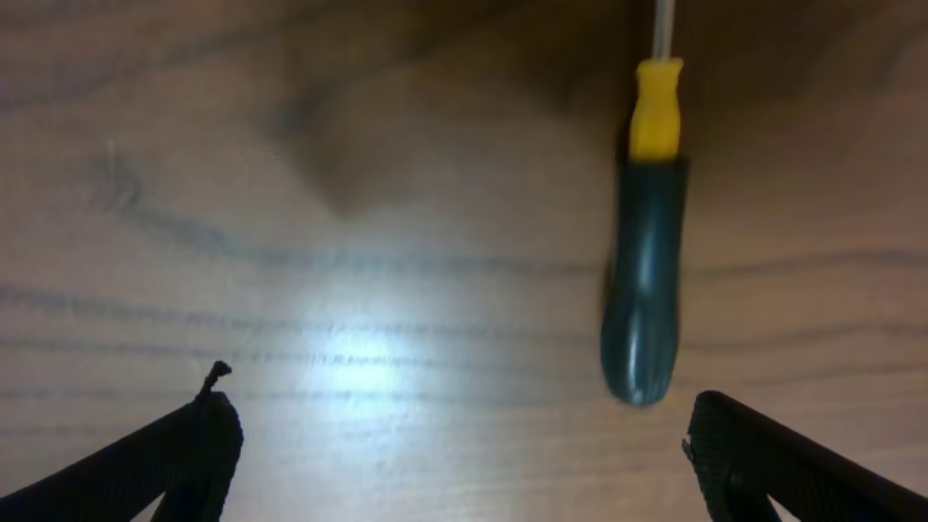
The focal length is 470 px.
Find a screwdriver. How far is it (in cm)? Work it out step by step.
Location: (640, 334)
Opposite edges: (618, 201), (683, 204)
Size in the image = √((683 − 618)² + (204 − 201)²) = 65 px
Physical size ≈ 1.7 cm
Depth = focal length × physical size / size in the image = 470 × 1.7 / 65 = 12.3 cm
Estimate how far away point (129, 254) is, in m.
0.139
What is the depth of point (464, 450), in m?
0.168
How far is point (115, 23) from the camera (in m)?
0.117
